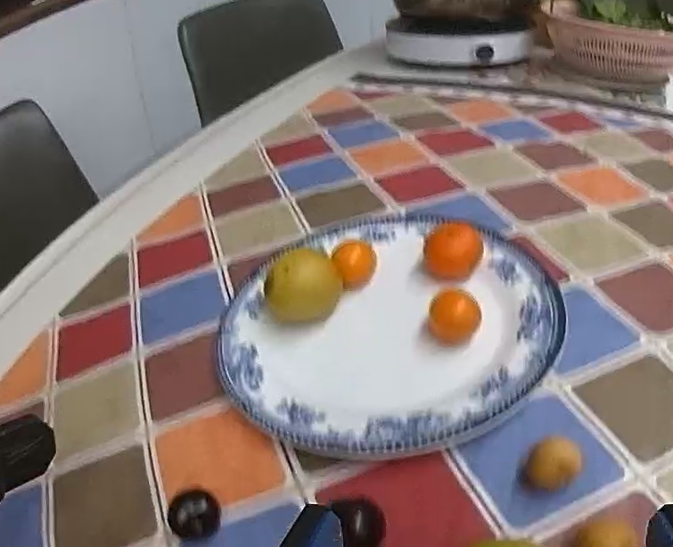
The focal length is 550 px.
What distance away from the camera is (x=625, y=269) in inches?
14.26

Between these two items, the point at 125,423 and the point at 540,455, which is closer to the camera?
the point at 540,455

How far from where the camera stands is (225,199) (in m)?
0.538

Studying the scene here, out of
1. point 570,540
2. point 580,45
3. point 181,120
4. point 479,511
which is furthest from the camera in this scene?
point 181,120

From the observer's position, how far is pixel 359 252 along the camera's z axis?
14.71 inches

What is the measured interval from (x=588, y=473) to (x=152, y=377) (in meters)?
0.274

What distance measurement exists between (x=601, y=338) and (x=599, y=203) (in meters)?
0.180

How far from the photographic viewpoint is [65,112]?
1.024 m

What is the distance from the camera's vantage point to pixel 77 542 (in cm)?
25.6

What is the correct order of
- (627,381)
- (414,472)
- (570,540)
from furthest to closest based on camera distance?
(627,381)
(414,472)
(570,540)

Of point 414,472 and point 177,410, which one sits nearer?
point 414,472

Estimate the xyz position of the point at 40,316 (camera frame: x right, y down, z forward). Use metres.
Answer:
(-0.266, 0.025, 0.437)

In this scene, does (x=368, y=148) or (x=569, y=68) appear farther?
(x=569, y=68)

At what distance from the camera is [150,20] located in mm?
1144

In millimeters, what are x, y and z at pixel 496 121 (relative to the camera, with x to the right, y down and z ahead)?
(179, -184, 619)

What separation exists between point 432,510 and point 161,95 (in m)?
1.234

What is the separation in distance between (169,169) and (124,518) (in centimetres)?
45.7

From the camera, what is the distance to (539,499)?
23.2 centimetres

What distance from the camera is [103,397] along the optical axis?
1.124 ft

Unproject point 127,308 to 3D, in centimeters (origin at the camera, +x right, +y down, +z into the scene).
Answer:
(-16.9, 2.1, 41.9)

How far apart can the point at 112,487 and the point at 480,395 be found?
0.216m

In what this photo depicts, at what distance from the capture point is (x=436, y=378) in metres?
0.302

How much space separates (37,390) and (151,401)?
111 millimetres
